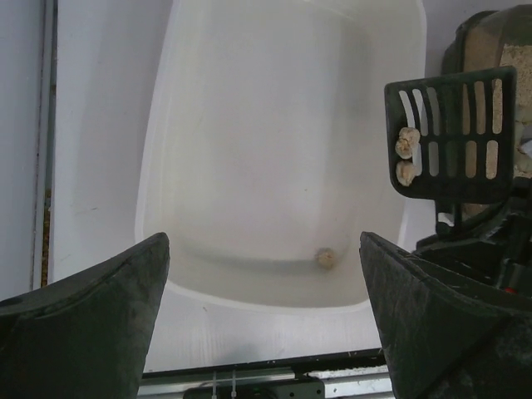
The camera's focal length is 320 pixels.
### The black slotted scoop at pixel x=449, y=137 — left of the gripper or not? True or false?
false

